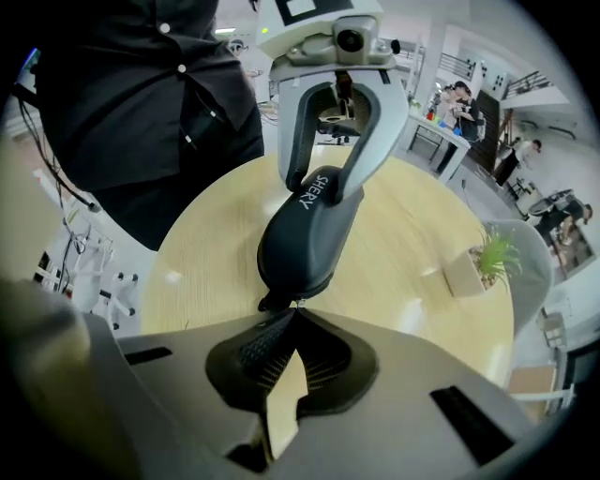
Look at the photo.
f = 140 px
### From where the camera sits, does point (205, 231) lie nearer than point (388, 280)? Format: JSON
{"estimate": false}

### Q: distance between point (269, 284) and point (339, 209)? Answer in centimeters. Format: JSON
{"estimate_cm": 8.7}

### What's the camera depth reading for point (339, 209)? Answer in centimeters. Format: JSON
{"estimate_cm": 11.8}

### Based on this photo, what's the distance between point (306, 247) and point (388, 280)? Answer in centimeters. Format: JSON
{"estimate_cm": 10.4}

